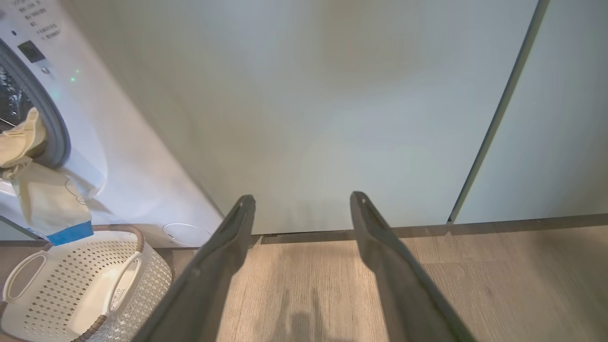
Is the spot at pixel (436, 182) more than 20 cm from where the picture was taken?
Answer: Yes.
Checking: how far is the basket at (152, 280) from my camera right now (cm)?
Answer: About 46.3 cm.
Could you check if the spot at pixel (75, 122) is closer to the camera than 10 cm?
Answer: No.
closer one? the spot at pixel (219, 43) / the spot at pixel (501, 208)
Answer: The spot at pixel (219, 43).
Do you think the spot at pixel (423, 185) or the spot at pixel (365, 228) is closer to the camera?
Answer: The spot at pixel (365, 228).
